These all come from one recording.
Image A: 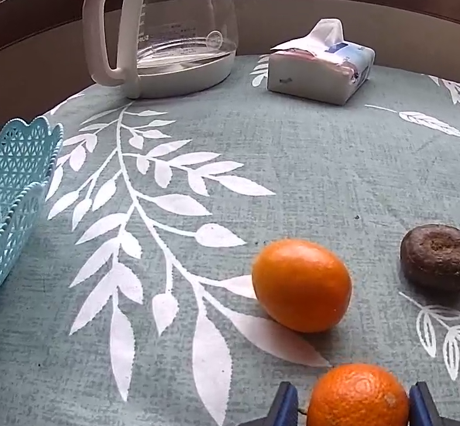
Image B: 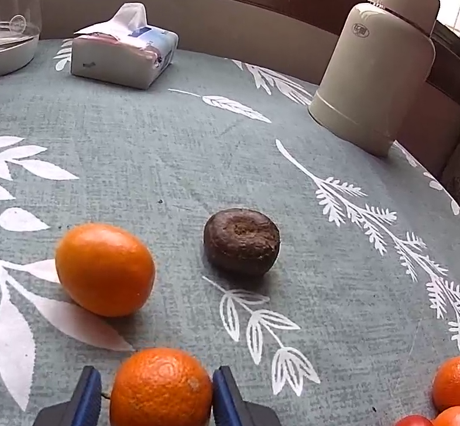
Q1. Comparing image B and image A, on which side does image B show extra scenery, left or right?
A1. right

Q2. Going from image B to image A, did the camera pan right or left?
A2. left

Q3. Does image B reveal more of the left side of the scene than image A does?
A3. no

